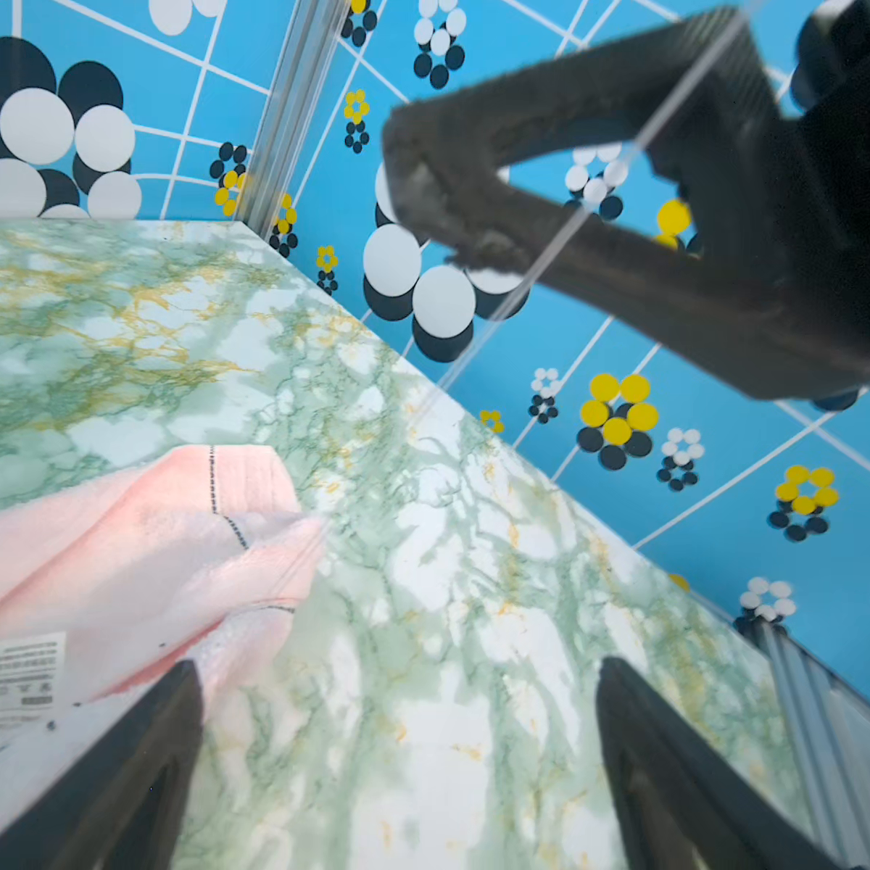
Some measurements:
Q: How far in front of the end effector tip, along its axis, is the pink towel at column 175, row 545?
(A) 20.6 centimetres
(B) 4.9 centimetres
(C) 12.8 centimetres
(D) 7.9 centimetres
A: C
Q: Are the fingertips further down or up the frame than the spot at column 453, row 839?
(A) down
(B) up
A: B
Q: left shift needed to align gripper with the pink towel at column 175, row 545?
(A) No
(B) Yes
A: B
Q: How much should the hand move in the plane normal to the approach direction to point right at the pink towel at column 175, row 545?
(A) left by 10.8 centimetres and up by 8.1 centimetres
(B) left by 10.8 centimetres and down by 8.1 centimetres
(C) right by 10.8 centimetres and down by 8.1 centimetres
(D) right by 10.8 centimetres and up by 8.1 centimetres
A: B
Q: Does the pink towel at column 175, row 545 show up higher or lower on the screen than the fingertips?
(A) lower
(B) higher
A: B
